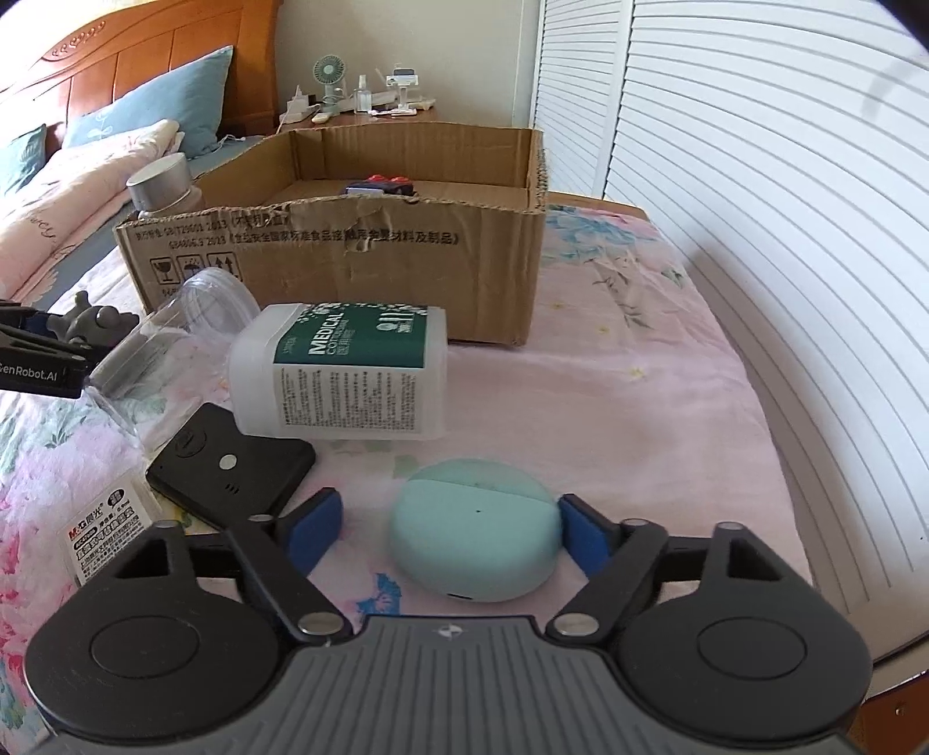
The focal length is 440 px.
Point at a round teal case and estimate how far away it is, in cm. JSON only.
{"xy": [475, 531], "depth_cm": 12.1}
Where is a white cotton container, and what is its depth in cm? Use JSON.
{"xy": [311, 370], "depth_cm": 14.9}
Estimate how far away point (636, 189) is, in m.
0.58
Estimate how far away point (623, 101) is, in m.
0.56
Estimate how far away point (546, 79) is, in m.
1.04
